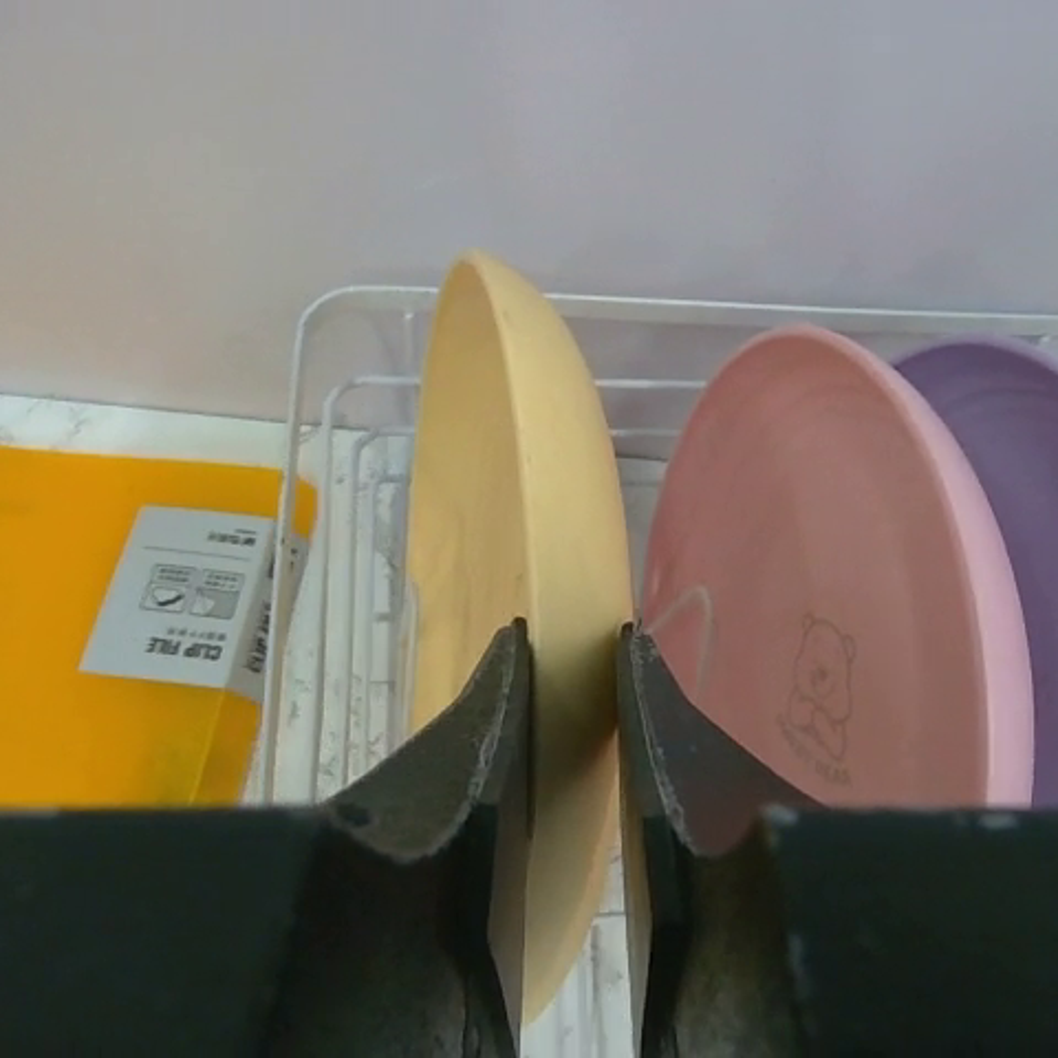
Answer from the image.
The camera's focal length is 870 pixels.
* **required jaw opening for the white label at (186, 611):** 2.3 in
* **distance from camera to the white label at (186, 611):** 12.6 in
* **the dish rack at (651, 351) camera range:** 13.3 in
